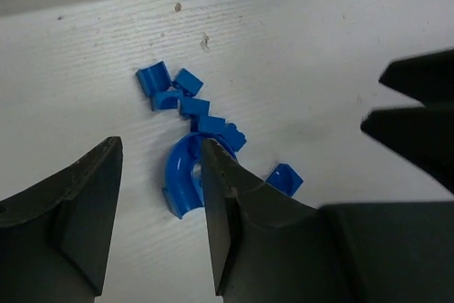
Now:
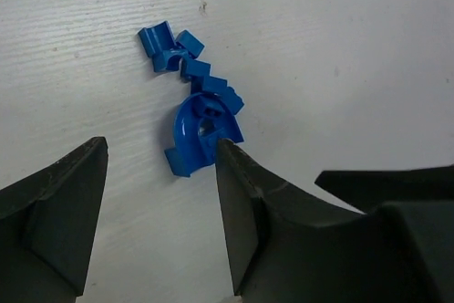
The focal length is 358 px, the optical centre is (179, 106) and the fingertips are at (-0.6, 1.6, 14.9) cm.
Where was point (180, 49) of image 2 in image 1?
[175, 89]
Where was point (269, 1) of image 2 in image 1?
[279, 29]
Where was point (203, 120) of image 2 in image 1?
[198, 160]
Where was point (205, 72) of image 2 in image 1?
[203, 110]
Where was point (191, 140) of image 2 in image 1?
[185, 180]
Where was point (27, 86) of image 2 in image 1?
[28, 129]
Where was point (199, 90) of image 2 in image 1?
[195, 130]
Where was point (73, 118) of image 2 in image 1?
[71, 158]
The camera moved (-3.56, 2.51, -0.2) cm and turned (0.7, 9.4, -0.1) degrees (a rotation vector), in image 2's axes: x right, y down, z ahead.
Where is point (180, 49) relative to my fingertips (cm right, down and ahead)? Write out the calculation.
Match in image 1: (175, 89)
Lens distortion: small
Corrected for the turn = (175, 89) rotated by (-0.7, -9.4, 0.1) degrees = (116, 93)
Disparity in x = 116 - 180 = -64 px
Pixels from centre = 116 - 179 = -63 px
Depth = (focal length · move right - pixels from centre · move ahead) / disparity = (358 · (-3.56) - (-63) · (-0.2)) / (-64) = (-1274.48 - 12.6) / (-64) = -1287.08 / (-64) = 20.1 cm
Right of the camera = (x - centre x) · depth / focal length = (180 - 179) · 20.1 / 358 = 0.1 cm
Down from the camera = (y - centre y) · depth / focal length = (49 - 106) · 20.1 / 358 = -3.2 cm
From the fingertips = (right, down, depth) - fingertips = (0.1, -3.2, 20.1) - (-0.6, 1.6, 14.9) = (0.7, -4.8, 5.2) cm
Is that point where the fingertips would close? no
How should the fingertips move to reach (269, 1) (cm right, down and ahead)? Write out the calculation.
Match in image 1: (279, 29)
Lens distortion: small
Corrected for the turn = (279, 29) rotated by (-0.7, -9.4, 0.1) degrees = (218, 36)
Disparity in x = 218 - 269 = -51 px
Pixels from centre = 218 - 179 = 39 px
Depth = (focal length · move right - pixels from centre · move ahead) / disparity = (358 · (-3.56) - 39 · (-0.2)) / (-51) = (-1274.48 - (-7.8)) / (-51) = -1266.68 / (-51) = 24.8 cm
Right of the camera = (x - centre x) · depth / focal length = (269 - 179) · 24.8 / 358 = 6.2 cm
Down from the camera = (y - centre y) · depth / focal length = (1 - 106) · 24.8 / 358 = -7.3 cm
From the fingertips = (right, down, depth) - fingertips = (6.2, -7.3, 24.8) - (-0.6, 1.6, 14.9) = (6.8, -8.9, 9.9) cm
Is that point where the fingertips would close? no
